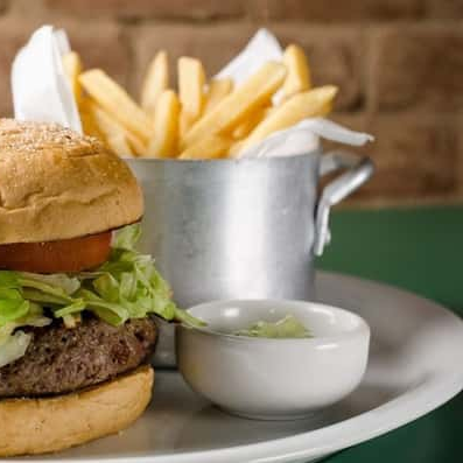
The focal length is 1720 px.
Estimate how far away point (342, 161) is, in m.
0.707
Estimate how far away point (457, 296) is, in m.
0.750
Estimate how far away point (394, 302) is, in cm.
70.5
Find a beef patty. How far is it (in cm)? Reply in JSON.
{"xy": [14, 379], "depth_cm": 53.2}
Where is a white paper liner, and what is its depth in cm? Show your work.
Pixel: (61, 103)
Edge pixels: (12, 71), (372, 138)
Size in pixels = sqrt((372 - 12)^2 + (138 - 71)^2) = 366 px
Actual size: about 14.1 cm
Distance from the camera = focal length * actual size / size in pixels = 1720 * 14.1 / 366 = 66.3 cm
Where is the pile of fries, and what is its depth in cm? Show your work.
Pixel: (196, 107)
Edge pixels: (79, 112), (334, 98)
Size in pixels = sqrt((334 - 79)^2 + (112 - 98)^2) = 255 px
Actual size: about 9.9 cm
Distance from the camera = focal length * actual size / size in pixels = 1720 * 9.9 / 255 = 66.8 cm
